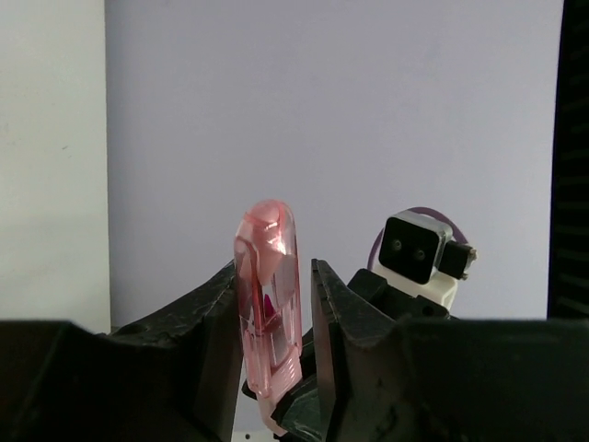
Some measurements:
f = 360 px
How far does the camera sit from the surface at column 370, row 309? About 3.6 in.
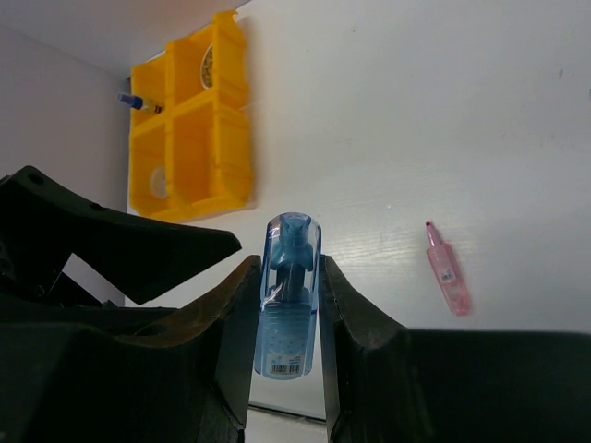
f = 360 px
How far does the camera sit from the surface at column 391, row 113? About 19.1 in.
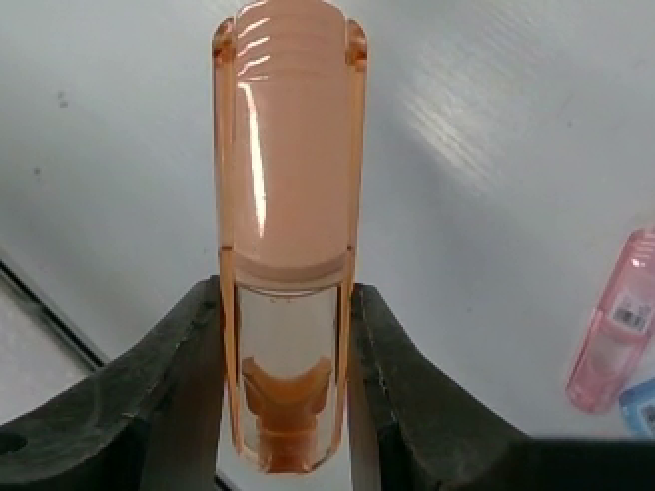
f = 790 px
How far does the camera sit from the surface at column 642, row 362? About 13.9 in.
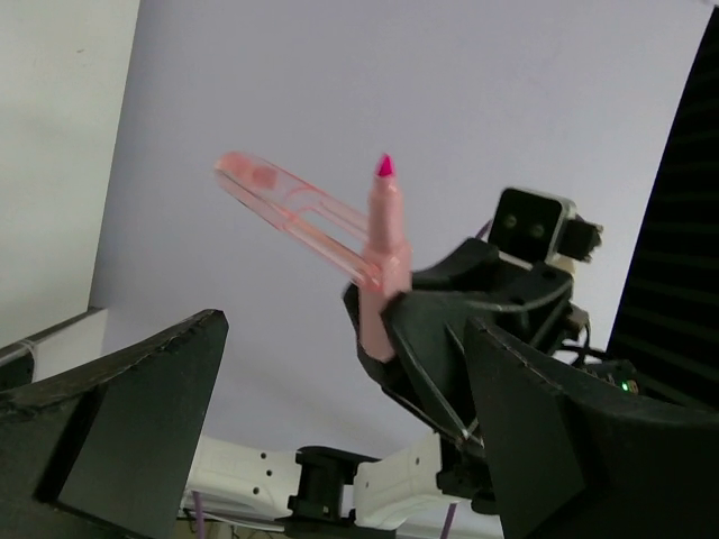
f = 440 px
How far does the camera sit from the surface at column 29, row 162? About 17.6 in.
